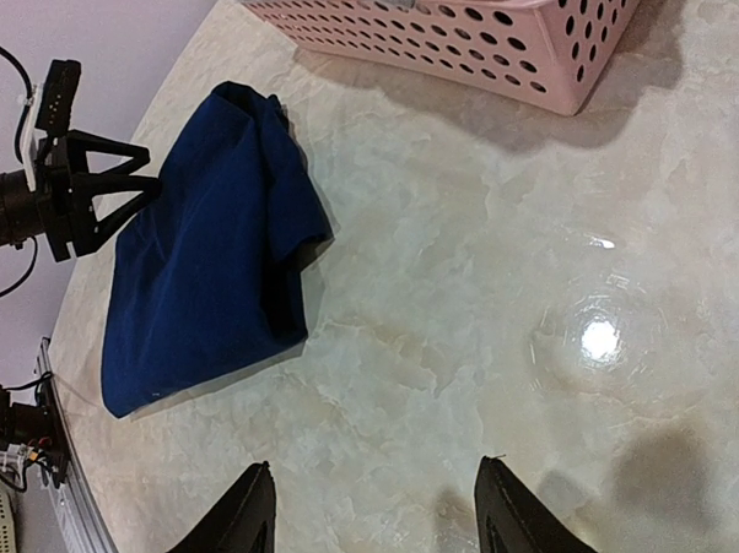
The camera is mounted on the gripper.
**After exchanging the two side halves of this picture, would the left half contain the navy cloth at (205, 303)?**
no

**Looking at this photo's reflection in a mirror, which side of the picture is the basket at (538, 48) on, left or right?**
left

